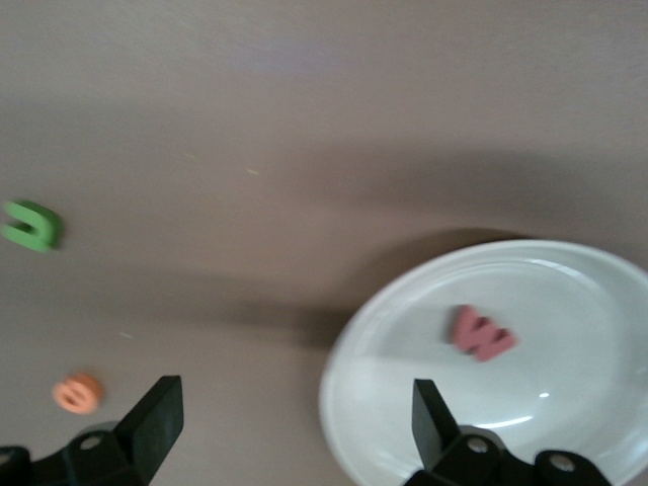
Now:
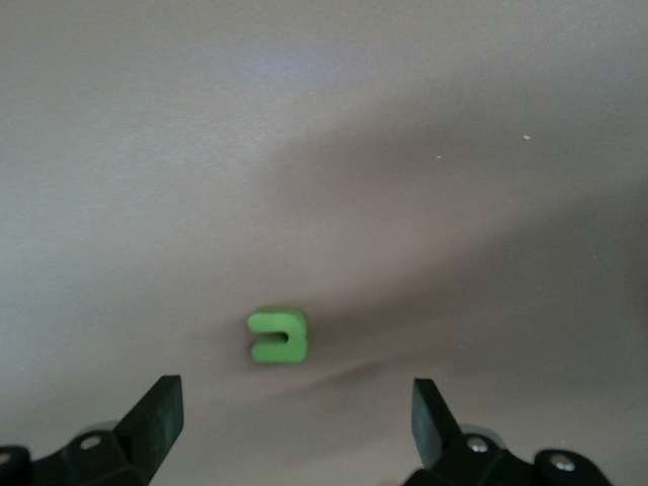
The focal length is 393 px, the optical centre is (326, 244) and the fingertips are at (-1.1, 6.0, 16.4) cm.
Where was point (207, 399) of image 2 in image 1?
out of view
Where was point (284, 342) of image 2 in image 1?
[32, 234]
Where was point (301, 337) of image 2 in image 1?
[46, 235]
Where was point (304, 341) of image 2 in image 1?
[48, 239]
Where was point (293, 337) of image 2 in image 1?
[40, 233]
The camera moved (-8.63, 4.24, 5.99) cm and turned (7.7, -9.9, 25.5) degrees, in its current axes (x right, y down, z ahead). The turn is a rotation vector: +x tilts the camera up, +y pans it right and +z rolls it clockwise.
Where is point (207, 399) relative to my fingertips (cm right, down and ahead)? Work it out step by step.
In image 1: out of view, so can't triangulate
Depth by eye: about 19.1 cm
Right of the camera = (x - centre x) * depth / focal length = (207 - 326) * 19.1 / 393 = -5.8 cm
Down from the camera = (y - centre y) * depth / focal length = (399 - 244) * 19.1 / 393 = 7.5 cm
Offset = (right, down, depth) - fingertips = (-5.8, 7.5, 19.1) - (-1.1, 6.0, 16.4) = (-4.7, 1.5, 2.7) cm
If I closed now, would that point be between the fingertips? no
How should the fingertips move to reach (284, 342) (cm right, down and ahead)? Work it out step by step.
In image 1: (32, 234)
Lens distortion: small
Corrected for the turn = (32, 234) rotated by (-7.7, 9.9, -25.5) degrees = (152, 388)
Shift in x = 152 - 284 = -132 px
Pixels from centre = 152 - 326 = -174 px
Depth = (focal length * move right - pixels from centre * move ahead) / shift = (393 * (-8.63) - (-174) * 5.99) / (-132) = (-3391.59 - (-1042.26)) / (-132) = -2349.33 / (-132) = 17.8 cm
Right of the camera = (x - centre x) * depth / focal length = (284 - 326) * 17.8 / 393 = -1.9 cm
Down from the camera = (y - centre y) * depth / focal length = (342 - 244) * 17.8 / 393 = 4.4 cm
Offset = (right, down, depth) - fingertips = (-1.9, 4.4, 17.8) - (-1.1, 6.0, 16.4) = (-0.8, -1.6, 1.4) cm
If I closed now, would that point be between the fingertips? no
